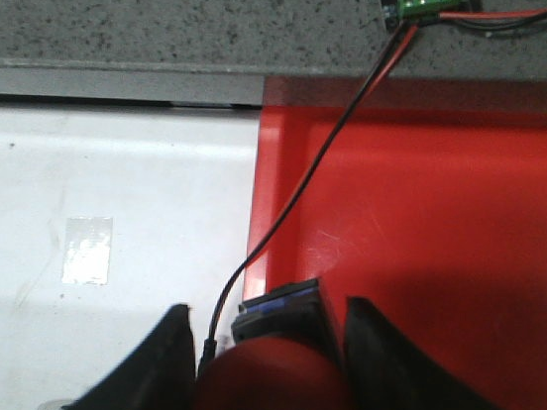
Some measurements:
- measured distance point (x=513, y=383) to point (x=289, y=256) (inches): 5.1
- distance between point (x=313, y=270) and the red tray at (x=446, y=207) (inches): 3.1
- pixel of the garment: No garment in view
